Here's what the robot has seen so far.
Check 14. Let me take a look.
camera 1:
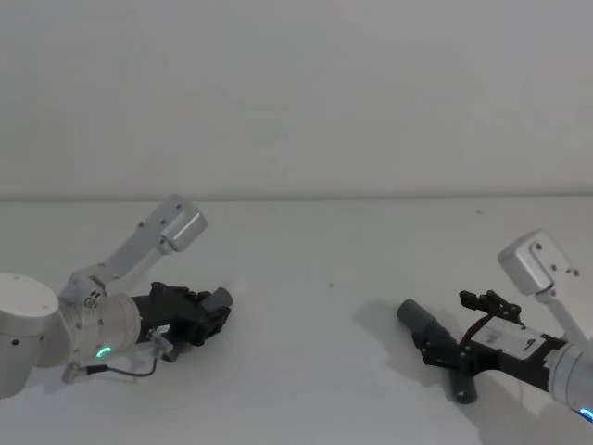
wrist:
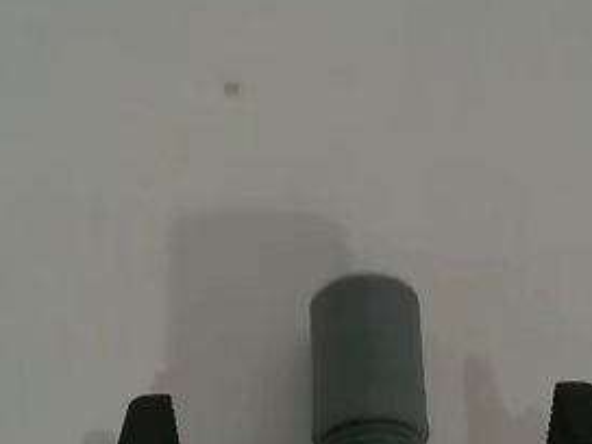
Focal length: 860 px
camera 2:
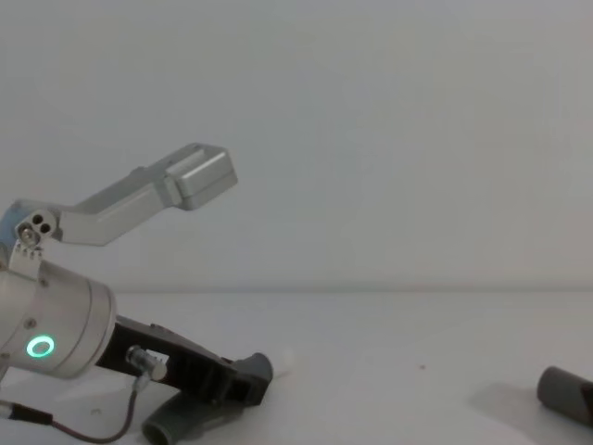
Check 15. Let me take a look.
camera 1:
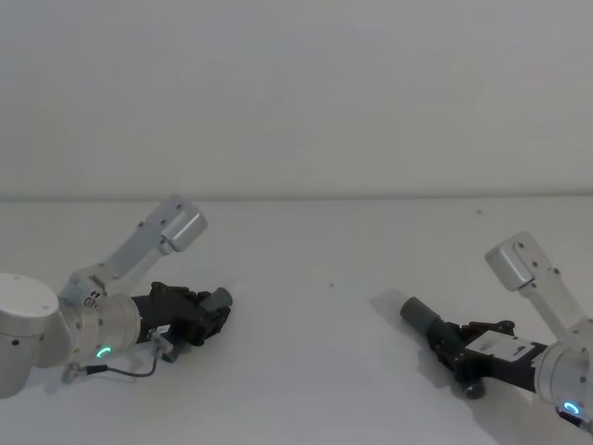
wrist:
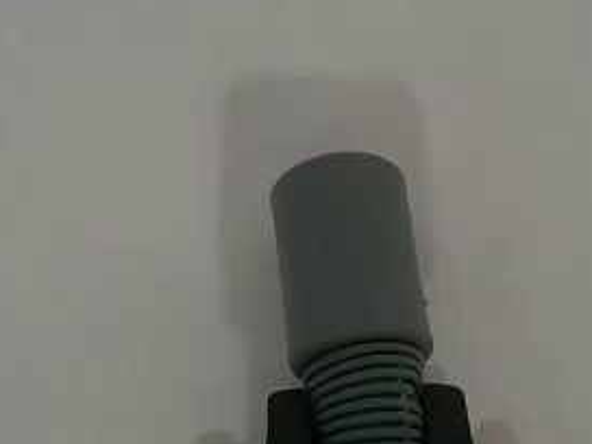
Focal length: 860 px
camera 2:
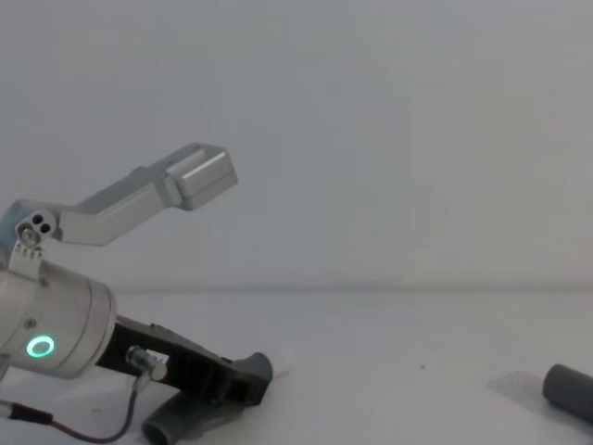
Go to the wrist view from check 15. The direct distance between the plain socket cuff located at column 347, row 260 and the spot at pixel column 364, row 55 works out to 0.08 m.
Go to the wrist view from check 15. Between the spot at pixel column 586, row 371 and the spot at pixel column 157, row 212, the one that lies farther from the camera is the spot at pixel column 157, row 212.
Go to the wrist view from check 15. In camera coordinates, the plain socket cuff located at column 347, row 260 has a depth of 0.18 m.
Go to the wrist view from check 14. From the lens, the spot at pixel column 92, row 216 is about 0.29 m away.
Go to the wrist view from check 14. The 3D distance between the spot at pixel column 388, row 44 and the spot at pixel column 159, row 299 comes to 0.15 m.
